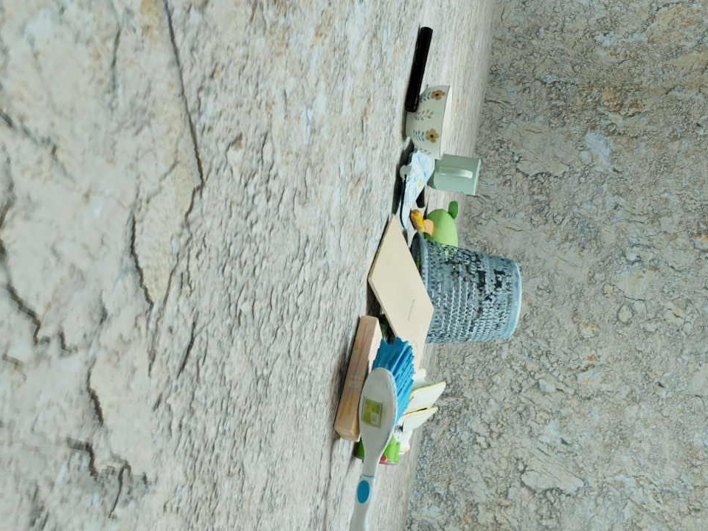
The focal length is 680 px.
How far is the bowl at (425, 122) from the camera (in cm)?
105.2
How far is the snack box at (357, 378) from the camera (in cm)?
92.4
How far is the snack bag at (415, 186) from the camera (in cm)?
111.7
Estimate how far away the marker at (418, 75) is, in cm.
101.5
